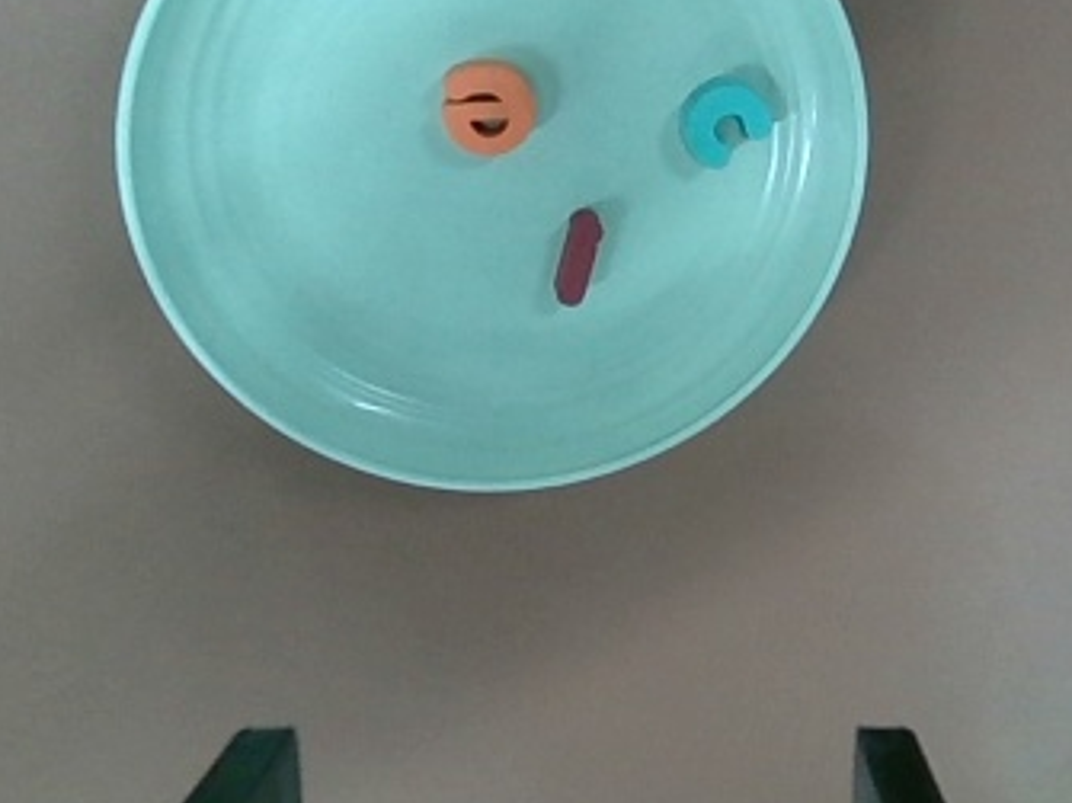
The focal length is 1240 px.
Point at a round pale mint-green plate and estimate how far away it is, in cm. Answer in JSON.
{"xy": [350, 263], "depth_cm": 35.7}
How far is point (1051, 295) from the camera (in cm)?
40.9
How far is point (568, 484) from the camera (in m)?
0.41
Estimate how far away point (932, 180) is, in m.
0.38
